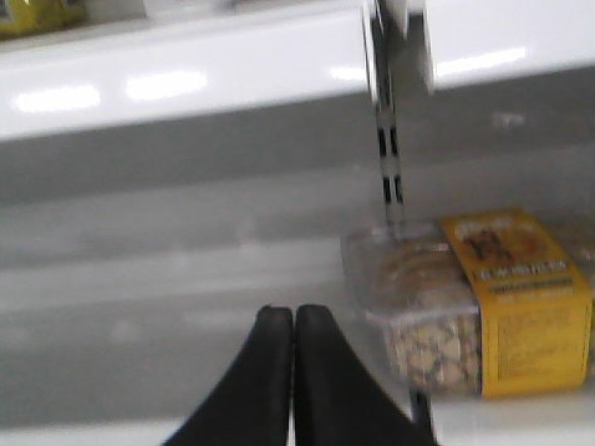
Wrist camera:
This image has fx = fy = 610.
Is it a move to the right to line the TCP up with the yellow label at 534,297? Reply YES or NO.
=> YES.
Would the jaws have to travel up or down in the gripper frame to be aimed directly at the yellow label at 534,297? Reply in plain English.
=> In the gripper frame, the vertical direction toward the yellow label at 534,297 is down.
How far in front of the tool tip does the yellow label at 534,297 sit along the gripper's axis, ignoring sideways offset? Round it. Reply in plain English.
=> The forward distance from the fingertips along the approach axis to the yellow label at 534,297 is 0.25 metres.
